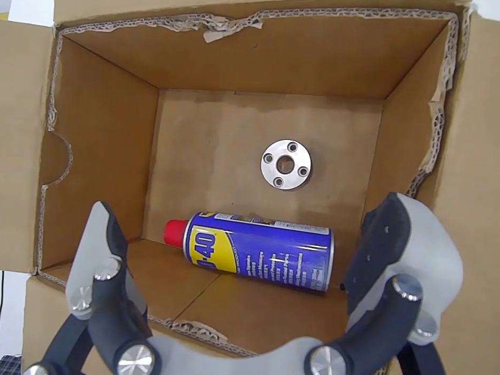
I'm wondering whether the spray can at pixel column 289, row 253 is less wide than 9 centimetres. yes
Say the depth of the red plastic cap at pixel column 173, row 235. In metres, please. 0.297 metres
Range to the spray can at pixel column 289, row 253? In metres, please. 0.244 metres
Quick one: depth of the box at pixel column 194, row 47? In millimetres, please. 213 millimetres
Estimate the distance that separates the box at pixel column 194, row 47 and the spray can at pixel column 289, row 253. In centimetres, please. 20.4 centimetres
